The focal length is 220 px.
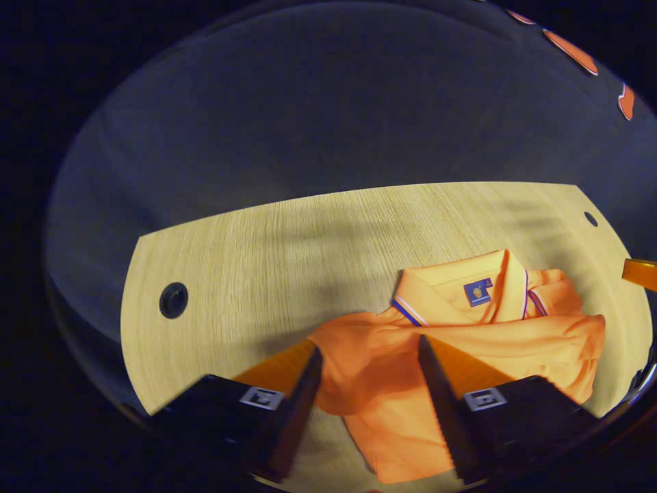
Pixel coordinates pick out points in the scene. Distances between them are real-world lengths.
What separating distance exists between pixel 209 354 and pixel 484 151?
1.458 feet

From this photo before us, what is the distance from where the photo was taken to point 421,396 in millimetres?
122

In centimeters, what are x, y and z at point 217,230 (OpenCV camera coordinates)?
(-15.8, -2.6, 28.2)

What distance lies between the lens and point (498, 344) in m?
0.14

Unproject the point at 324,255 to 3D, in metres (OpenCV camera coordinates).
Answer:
(-0.005, 0.011, 0.237)

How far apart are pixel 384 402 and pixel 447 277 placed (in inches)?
6.00

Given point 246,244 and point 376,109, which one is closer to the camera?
point 376,109

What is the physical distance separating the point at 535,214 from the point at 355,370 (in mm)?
380

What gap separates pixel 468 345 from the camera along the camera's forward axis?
0.14 meters

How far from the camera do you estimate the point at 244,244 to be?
261 mm

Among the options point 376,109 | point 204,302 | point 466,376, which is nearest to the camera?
point 466,376

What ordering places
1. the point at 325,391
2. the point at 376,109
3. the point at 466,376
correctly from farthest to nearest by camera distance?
the point at 376,109
the point at 325,391
the point at 466,376

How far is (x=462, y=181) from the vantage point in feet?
0.94

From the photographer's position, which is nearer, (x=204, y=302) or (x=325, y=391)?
(x=325, y=391)

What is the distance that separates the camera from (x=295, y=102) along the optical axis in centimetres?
16.0

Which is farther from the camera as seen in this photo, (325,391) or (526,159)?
(526,159)

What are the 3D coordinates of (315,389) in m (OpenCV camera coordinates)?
(-0.013, 0.093, 0.102)

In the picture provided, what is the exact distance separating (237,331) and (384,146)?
27.5 centimetres

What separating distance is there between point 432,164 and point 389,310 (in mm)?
219

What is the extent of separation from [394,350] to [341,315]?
0.06 m

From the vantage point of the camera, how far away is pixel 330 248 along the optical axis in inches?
9.51

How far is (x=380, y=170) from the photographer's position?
0.26 meters

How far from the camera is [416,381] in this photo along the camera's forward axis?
13.1cm
